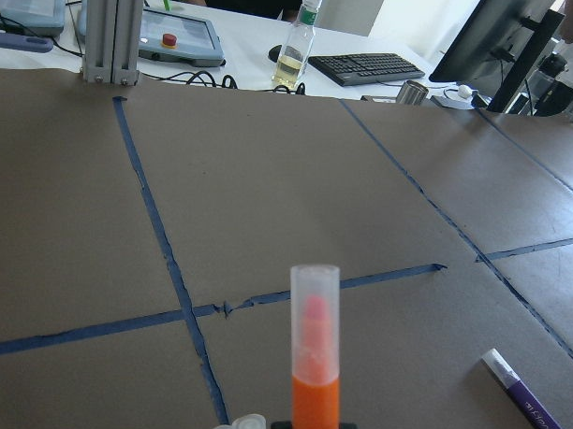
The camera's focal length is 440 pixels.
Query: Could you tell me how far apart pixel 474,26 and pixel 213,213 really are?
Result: ~72.0 cm.
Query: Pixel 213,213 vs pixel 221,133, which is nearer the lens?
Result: Pixel 213,213.
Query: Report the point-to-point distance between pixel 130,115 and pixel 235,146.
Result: ~13.9 cm.
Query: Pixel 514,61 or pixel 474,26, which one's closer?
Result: Pixel 474,26.
